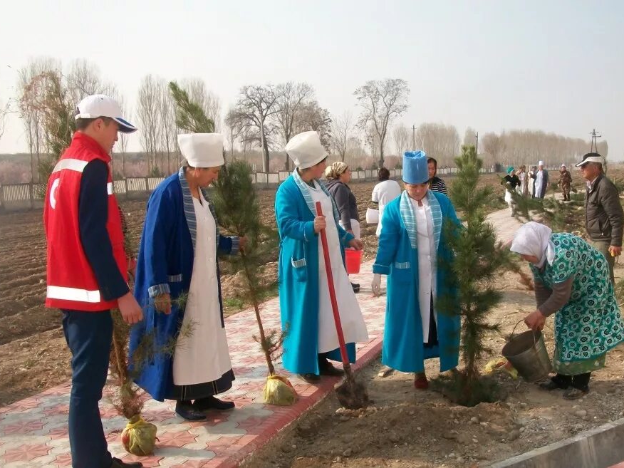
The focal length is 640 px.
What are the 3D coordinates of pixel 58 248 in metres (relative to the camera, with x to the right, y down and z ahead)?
(-1.25, 0.07, 3.21)

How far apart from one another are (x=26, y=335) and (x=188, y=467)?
5265 mm

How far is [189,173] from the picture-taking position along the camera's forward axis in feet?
13.7

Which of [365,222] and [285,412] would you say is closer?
[285,412]

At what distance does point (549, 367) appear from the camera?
182 inches

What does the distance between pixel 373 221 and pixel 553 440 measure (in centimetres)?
434

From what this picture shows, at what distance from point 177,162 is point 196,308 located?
148 feet

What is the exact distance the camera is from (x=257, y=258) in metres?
4.83

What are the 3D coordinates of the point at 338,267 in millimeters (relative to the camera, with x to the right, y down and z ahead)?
(205, 263, 5047)

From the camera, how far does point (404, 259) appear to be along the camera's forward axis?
4926 millimetres

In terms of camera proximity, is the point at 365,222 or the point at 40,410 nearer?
the point at 40,410

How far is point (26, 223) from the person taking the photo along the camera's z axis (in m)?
22.7

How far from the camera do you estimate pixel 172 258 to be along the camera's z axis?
4091 millimetres

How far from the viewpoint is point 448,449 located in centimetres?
391

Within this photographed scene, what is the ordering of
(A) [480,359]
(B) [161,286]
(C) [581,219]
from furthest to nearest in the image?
(C) [581,219]
(A) [480,359]
(B) [161,286]

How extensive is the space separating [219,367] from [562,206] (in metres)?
9.25

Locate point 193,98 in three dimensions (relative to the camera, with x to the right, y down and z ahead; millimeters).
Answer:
(-938, -1072, 5128)

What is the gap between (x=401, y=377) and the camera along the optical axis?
17.8 ft

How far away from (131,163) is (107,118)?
55495 millimetres

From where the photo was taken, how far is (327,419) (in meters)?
4.54

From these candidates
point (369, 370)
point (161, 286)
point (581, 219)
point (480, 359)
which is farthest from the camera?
point (581, 219)

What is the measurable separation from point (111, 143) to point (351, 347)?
2.58 meters

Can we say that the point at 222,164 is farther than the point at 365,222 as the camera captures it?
No
